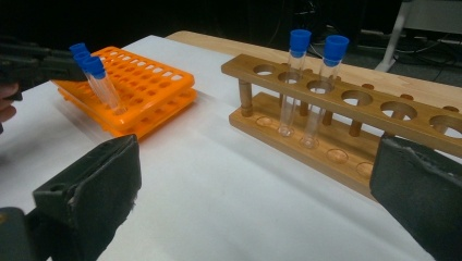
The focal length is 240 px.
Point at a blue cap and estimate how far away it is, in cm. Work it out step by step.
Location: (337, 41)
Edge pixels: (329, 65), (339, 35)
Size in the image = √((339 - 329)² + (65 - 35)²) = 32 px
True size ≈ 2.4 cm
Depth = focal length · true size / size in the image = 240 · 2.4 / 32 = 18.0 cm
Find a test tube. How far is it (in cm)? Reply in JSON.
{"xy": [301, 35], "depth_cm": 19.1}
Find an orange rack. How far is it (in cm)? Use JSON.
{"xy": [156, 91], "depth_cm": 30.8}
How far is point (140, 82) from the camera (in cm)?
33.0
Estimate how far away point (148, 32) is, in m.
1.34
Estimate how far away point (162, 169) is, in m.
0.27
